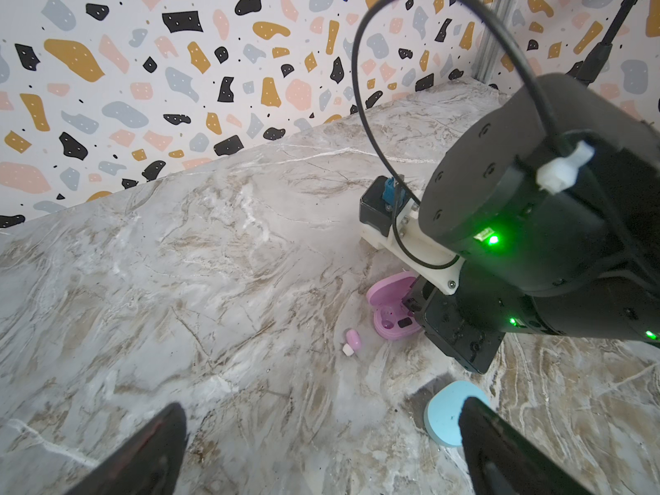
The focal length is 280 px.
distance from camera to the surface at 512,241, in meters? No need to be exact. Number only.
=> 0.11
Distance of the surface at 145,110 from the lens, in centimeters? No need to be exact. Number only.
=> 47
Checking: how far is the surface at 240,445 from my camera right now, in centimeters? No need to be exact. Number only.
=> 25
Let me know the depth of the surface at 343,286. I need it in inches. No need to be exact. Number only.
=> 14
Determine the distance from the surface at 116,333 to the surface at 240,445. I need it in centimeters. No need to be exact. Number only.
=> 21
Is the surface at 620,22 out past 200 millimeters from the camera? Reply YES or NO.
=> YES
